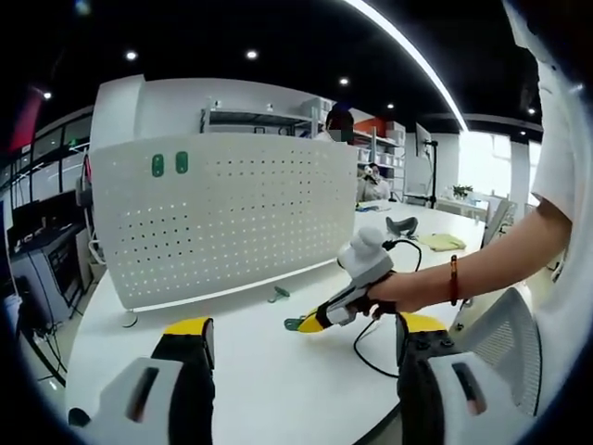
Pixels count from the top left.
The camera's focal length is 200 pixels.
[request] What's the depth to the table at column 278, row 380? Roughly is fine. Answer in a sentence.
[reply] The table at column 278, row 380 lies at roughly 9 in from the camera.
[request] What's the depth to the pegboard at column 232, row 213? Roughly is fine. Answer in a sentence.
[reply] The pegboard at column 232, row 213 lies at roughly 16 in from the camera.
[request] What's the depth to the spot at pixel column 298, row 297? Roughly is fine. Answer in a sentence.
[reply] The spot at pixel column 298, row 297 lies at roughly 18 in from the camera.
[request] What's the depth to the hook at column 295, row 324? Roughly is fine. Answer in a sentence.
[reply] The hook at column 295, row 324 lies at roughly 12 in from the camera.
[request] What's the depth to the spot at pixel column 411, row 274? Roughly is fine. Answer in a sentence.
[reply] The spot at pixel column 411, row 274 lies at roughly 9 in from the camera.
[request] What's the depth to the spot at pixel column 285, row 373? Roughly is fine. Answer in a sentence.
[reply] The spot at pixel column 285, row 373 lies at roughly 10 in from the camera.
